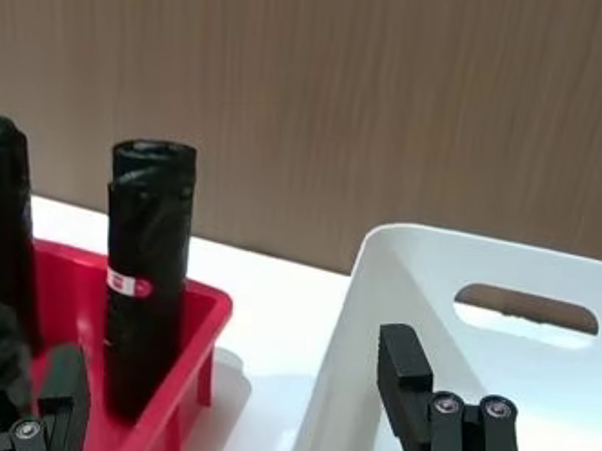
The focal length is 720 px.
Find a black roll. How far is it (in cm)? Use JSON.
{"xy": [153, 171], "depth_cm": 37.2}
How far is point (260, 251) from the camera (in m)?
0.602
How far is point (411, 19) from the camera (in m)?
0.485
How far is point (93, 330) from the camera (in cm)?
46.6
